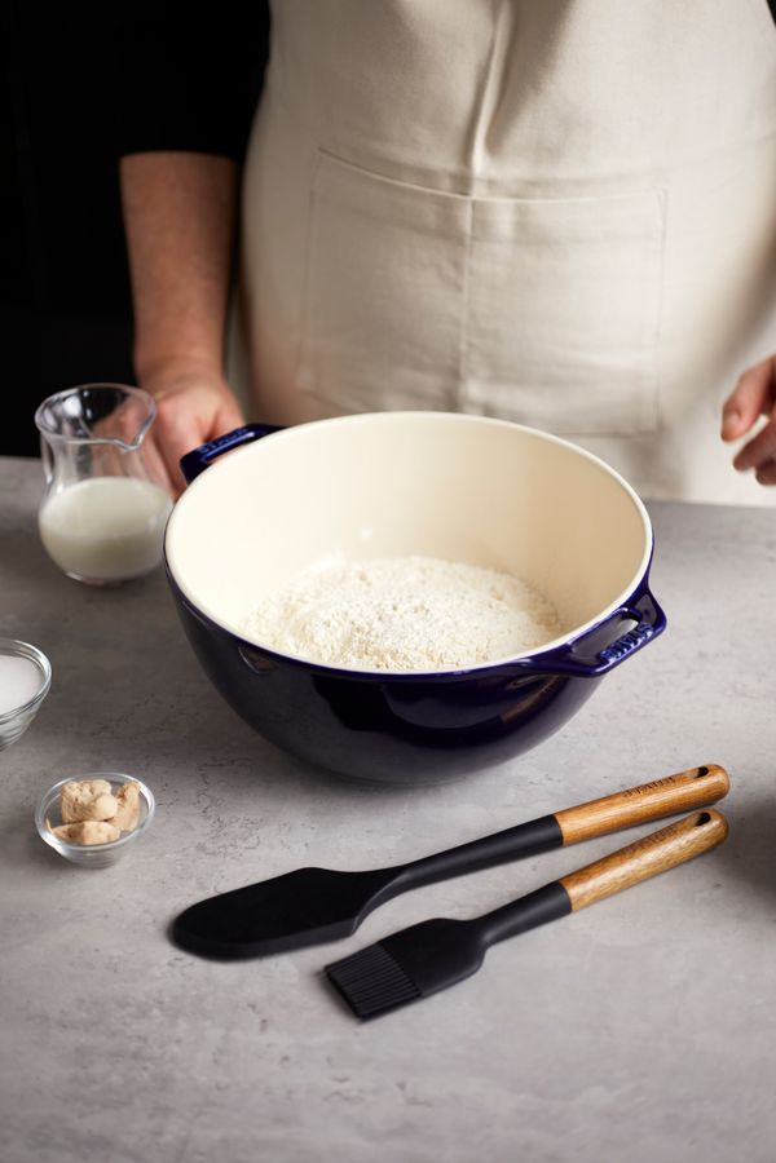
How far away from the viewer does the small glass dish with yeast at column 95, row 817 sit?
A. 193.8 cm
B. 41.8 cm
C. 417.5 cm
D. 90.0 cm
D
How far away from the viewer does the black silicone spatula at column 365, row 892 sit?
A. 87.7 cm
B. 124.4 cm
A
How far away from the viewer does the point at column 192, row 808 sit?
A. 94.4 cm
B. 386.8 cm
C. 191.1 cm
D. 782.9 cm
A
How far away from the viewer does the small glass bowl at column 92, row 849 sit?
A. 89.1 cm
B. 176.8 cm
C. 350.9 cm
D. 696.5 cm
A
